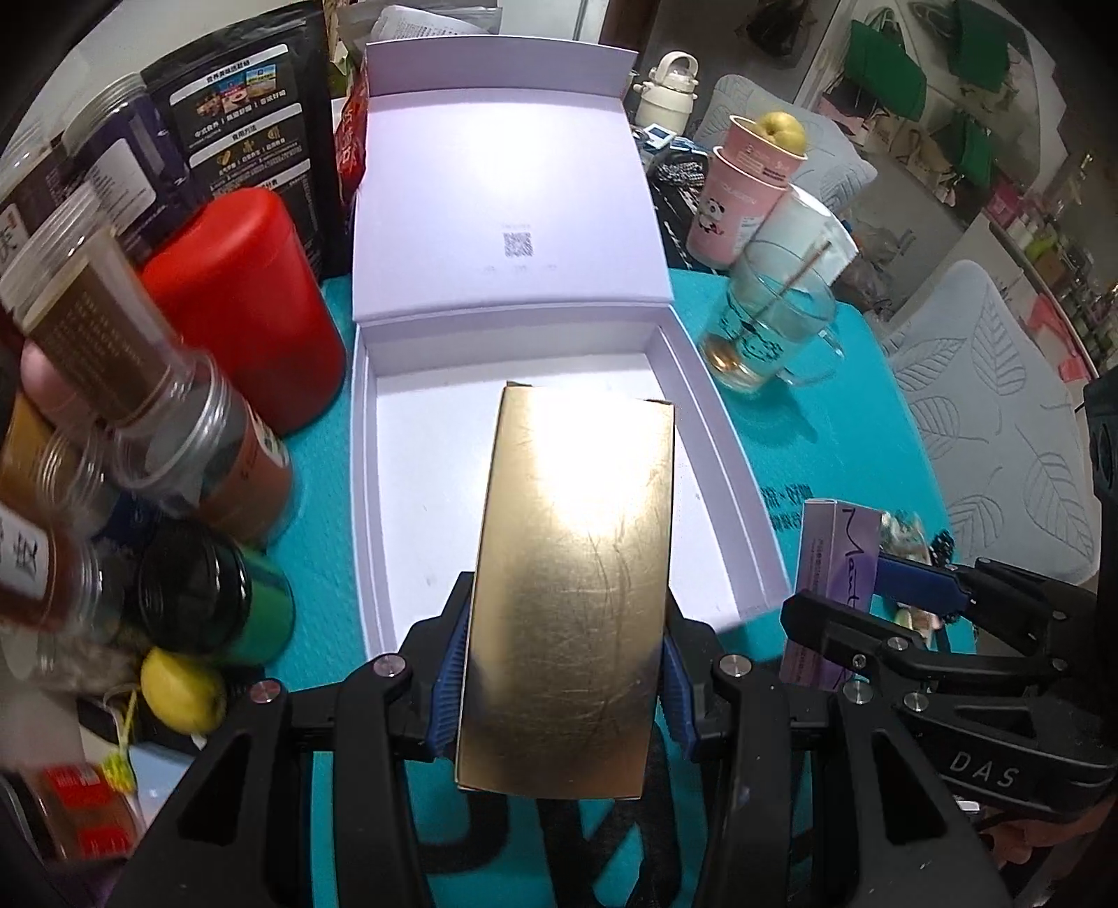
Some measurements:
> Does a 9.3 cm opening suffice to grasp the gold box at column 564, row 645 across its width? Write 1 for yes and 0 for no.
1
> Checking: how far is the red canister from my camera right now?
15.3 cm
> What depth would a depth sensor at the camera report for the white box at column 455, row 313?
25.3 cm
